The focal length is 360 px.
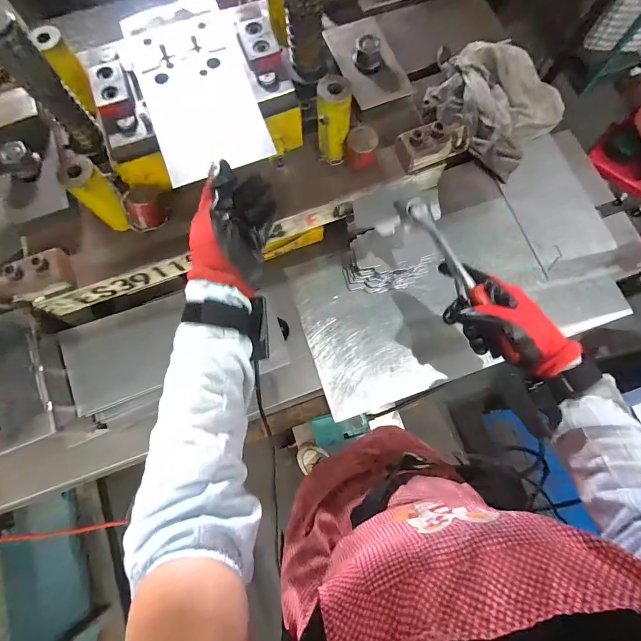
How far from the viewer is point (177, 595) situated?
21.1 cm

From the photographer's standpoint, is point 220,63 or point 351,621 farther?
point 220,63

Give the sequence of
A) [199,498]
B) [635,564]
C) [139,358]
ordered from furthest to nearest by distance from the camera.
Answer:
1. [139,358]
2. [199,498]
3. [635,564]

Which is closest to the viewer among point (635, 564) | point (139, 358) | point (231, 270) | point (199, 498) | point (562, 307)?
point (635, 564)

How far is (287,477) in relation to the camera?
4.123ft

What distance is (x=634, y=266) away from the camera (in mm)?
594

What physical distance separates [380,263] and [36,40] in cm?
51.5

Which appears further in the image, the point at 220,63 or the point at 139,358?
the point at 139,358

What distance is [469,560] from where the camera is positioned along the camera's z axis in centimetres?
20.9

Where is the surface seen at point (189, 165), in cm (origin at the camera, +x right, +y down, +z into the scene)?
(-14.6, -17.3, 39.6)

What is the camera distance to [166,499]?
0.271 meters

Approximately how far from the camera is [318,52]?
45.8 cm

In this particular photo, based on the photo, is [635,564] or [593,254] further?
[593,254]

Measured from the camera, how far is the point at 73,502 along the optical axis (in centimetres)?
125.0

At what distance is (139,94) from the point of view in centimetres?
42.1

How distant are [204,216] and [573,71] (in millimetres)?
2758

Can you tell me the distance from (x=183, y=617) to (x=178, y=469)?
99 millimetres

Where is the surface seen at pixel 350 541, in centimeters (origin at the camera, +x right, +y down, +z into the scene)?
(2.7, 20.1, 32.4)

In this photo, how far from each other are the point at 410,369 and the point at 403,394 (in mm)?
40

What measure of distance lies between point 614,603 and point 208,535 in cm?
23.8

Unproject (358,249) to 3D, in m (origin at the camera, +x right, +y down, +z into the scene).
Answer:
(0.058, -0.107, 0.539)

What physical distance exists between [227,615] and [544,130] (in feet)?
2.626

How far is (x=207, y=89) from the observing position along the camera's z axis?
425 millimetres
